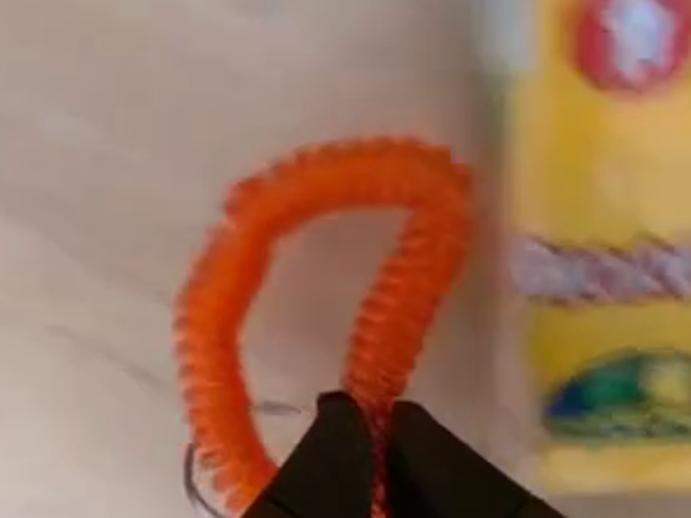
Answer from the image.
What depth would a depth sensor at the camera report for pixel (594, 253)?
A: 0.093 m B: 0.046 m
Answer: A
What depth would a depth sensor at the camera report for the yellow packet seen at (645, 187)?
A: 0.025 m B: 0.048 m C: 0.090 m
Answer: C
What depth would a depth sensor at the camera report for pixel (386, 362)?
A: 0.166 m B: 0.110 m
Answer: B
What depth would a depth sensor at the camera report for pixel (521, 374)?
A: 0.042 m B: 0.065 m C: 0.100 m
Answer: C
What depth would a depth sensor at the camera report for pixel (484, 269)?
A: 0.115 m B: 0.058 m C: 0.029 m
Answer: A
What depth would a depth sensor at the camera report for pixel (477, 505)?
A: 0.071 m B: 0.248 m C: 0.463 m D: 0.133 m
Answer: A
